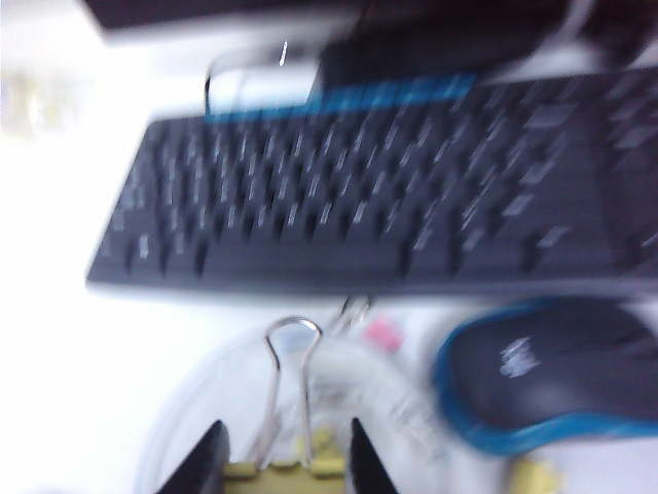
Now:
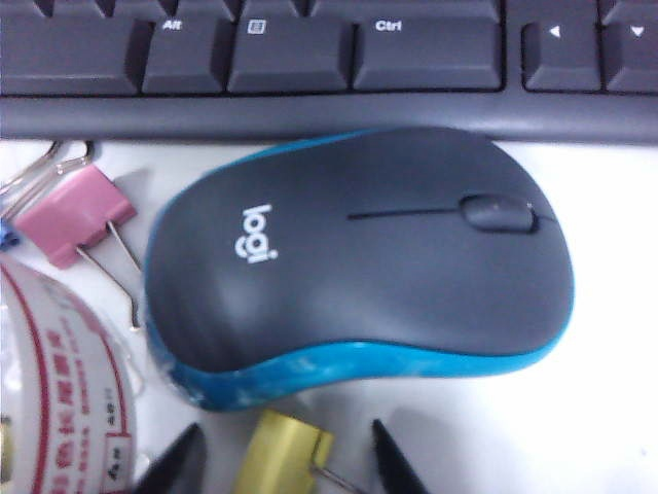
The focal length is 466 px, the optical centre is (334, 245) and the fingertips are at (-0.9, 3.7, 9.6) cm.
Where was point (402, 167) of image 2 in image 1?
[579, 324]
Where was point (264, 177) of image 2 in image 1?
[509, 331]
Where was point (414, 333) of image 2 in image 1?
[609, 411]
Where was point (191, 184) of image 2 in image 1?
[459, 329]
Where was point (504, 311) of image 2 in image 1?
[654, 400]
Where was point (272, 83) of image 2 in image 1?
[482, 274]
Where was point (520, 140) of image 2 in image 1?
[635, 304]
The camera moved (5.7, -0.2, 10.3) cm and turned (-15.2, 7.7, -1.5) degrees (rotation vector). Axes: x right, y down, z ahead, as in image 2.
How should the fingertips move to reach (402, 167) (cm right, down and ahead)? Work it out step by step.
Same point in image 1: (579, 324)
Lens distortion: small
With the camera's turn undone = (579, 324) rotated by (15.2, -7.7, 1.5) degrees = (501, 204)
Disparity in x = 501 - 402 = 99 px
Pixels from centre = 501 - 334 = 167 px
Depth = (focal length · move right - pixels from centre · move ahead) / disparity = (466 · 5.7 - 167 · 10.3) / 99 = (2656.2 - 1720.1) / 99 = 936.1 / 99 = 9.5 cm
Right of the camera = (x - centre x) · depth / focal length = (402 - 334) · 9.5 / 466 = 1.4 cm
Down from the camera = (y - centre y) · depth / focal length = (167 - 245) · 9.5 / 466 = -1.6 cm
From the fingertips = (right, down, depth) - fingertips = (1.4, -1.6, 9.5) - (-0.9, 3.7, 9.6) = (2.3, -5.3, -0.1) cm
Would the fingertips close on that exact spot? no
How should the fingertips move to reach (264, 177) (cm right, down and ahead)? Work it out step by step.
Same point in image 1: (509, 331)
Lens distortion: small
With the camera's turn undone = (509, 331) rotated by (15.2, -7.7, 1.5) degrees = (438, 209)
Disparity in x = 438 - 264 = 174 px
Pixels from centre = 438 - 334 = 104 px
Depth = (focal length · move right - pixels from centre · move ahead) / disparity = (466 · 5.7 - 104 · 10.3) / 174 = (2656.2 - 1071.2) / 174 = 1585 / 174 = 9.1 cm
Right of the camera = (x - centre x) · depth / focal length = (264 - 334) · 9.1 / 466 = -1.4 cm
Down from the camera = (y - centre y) · depth / focal length = (177 - 245) · 9.1 / 466 = -1.3 cm
From the fingertips = (right, down, depth) - fingertips = (-1.4, -1.3, 9.1) - (-0.9, 3.7, 9.6) = (-0.5, -5.0, -0.5) cm
Would the fingertips close on that exact spot? no
